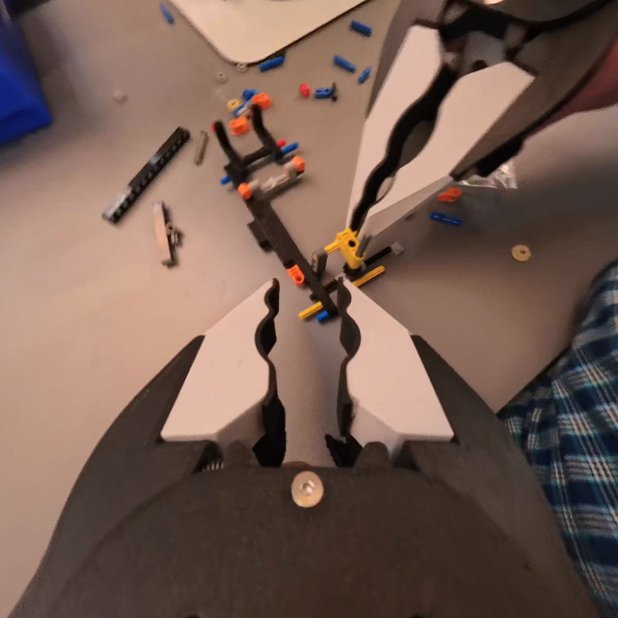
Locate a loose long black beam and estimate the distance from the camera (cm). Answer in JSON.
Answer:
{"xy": [147, 173], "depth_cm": 21.4}

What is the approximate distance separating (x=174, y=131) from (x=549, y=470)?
0.35 m

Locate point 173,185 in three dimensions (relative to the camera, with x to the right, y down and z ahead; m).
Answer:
(-0.115, -0.104, 0.220)

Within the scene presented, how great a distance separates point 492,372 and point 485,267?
78mm

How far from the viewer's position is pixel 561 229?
0.20 metres

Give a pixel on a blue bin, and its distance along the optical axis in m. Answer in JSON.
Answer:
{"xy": [16, 83], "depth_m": 0.195}

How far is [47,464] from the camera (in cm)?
17.1

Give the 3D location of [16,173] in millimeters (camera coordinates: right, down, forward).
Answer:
(-255, -118, 226)

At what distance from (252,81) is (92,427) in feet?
1.04

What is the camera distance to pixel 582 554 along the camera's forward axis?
11.6 centimetres

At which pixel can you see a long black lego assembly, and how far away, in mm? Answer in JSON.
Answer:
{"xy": [274, 224], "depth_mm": 200}

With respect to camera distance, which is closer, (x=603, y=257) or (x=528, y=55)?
(x=528, y=55)

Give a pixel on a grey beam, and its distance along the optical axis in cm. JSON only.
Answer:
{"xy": [164, 234], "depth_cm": 20.0}

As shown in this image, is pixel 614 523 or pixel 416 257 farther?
pixel 416 257

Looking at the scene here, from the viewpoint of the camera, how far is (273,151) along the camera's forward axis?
21.5 cm

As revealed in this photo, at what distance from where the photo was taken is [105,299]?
197mm

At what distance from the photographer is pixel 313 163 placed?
0.729ft

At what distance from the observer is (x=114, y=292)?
0.20 meters

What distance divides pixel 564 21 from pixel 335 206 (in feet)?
0.46

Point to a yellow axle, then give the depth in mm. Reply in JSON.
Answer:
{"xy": [311, 309], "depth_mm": 184}

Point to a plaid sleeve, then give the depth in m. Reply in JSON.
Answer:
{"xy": [585, 401], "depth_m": 0.131}

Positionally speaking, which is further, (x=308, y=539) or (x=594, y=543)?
(x=594, y=543)

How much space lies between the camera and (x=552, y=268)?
7.65 inches
